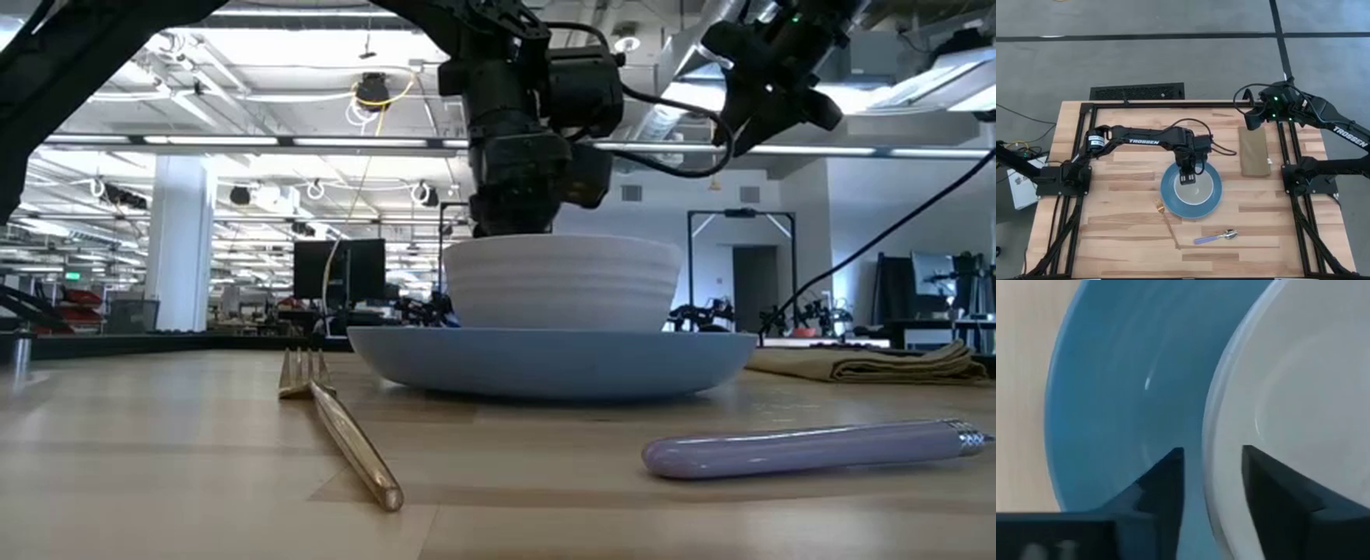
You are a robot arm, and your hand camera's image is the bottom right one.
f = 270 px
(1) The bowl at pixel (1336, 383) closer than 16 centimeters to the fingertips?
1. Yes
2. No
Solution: 1
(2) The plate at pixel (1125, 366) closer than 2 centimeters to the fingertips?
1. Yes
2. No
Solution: 2
